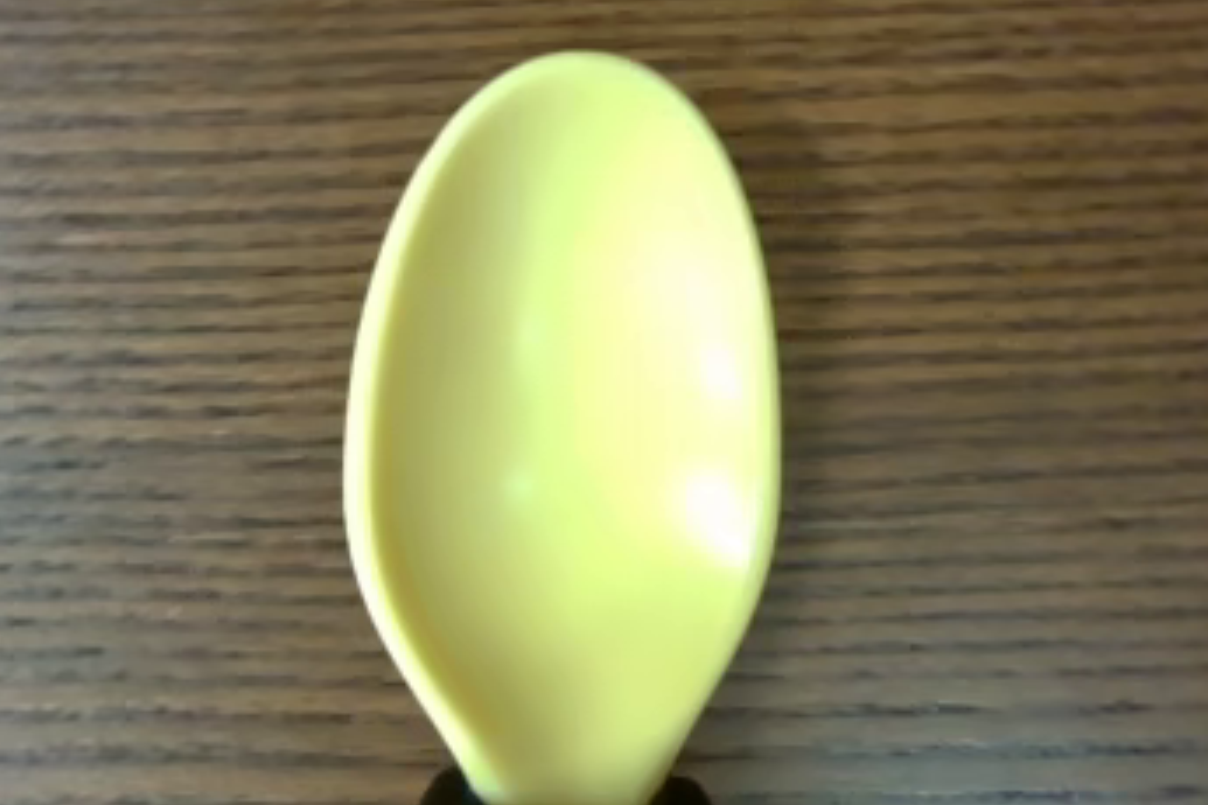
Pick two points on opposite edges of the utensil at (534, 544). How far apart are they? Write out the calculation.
True size ≈ 3.2 cm
Edges: (350, 532), (766, 560)
Size in the image = √((766 − 350)² + (560 − 532)²) = 417 px
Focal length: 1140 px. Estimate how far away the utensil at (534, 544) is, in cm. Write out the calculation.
Depth = focal length × true size ÷ size in the image = 1140 × 3.2 ÷ 417 = 8.7 cm
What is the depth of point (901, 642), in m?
0.097
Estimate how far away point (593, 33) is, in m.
0.090
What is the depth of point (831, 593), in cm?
9.6
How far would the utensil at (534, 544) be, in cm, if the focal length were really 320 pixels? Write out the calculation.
Depth = focal length × true size ÷ size in the image = 320 × 3.2 ÷ 417 = 2.5 cm
